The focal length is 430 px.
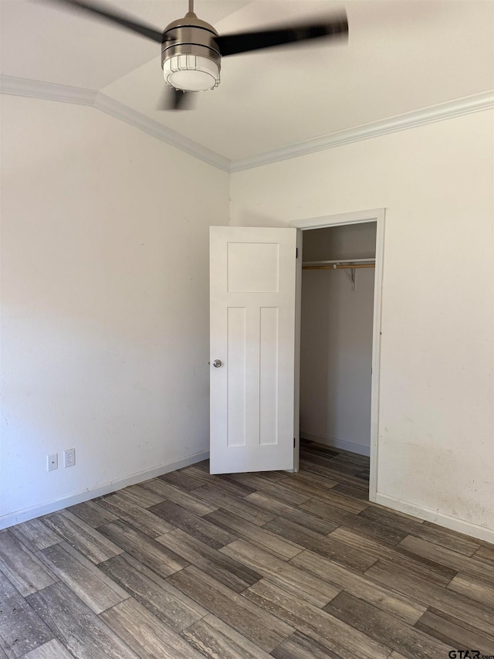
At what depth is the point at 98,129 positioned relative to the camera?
303 cm

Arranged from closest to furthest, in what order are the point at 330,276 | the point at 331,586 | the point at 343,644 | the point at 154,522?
the point at 343,644 → the point at 331,586 → the point at 154,522 → the point at 330,276

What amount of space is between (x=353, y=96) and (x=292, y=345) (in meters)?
1.84

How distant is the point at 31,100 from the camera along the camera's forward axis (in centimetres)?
270

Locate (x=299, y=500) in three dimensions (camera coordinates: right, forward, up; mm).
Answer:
(382, 3145, -1252)

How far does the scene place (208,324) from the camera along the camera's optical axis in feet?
12.9

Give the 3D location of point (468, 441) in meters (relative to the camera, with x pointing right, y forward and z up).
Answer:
(1.39, 2.69, -0.70)

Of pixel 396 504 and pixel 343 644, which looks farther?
pixel 396 504

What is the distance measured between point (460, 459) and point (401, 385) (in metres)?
0.58

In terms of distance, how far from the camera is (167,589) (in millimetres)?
2162

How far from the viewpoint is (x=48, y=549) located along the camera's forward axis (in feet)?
8.18

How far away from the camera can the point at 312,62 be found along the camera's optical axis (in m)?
2.30

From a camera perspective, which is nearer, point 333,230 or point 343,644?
point 343,644

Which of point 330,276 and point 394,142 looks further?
point 330,276

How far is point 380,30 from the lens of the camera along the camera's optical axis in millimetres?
2020

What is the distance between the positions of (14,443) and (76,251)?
51.9 inches

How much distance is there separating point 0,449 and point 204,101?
2567mm

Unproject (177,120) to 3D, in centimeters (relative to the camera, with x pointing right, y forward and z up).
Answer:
(-52, 320, 156)

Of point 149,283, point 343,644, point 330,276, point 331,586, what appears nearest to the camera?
point 343,644

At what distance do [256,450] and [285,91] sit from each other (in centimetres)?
266

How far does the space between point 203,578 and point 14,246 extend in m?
2.23

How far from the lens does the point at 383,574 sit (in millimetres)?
2309

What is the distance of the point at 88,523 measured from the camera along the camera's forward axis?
278 centimetres
